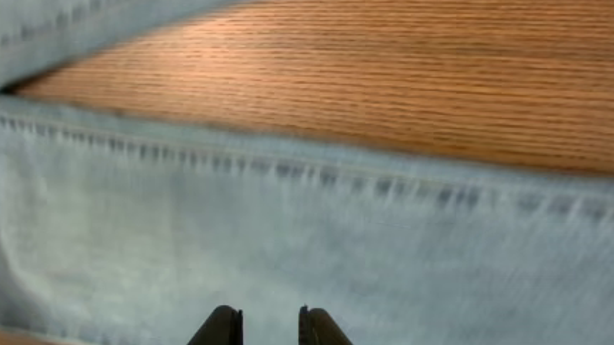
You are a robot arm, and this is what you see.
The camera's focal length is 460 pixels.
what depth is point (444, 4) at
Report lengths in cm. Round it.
Roughly 20 cm.
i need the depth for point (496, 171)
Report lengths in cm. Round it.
Roughly 21 cm.
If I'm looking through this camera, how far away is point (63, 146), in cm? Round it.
Roughly 30 cm.
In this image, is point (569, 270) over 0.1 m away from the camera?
Yes.
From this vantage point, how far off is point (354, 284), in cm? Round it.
Roughly 25 cm.
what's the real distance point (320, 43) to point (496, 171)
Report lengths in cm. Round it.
Roughly 10 cm.
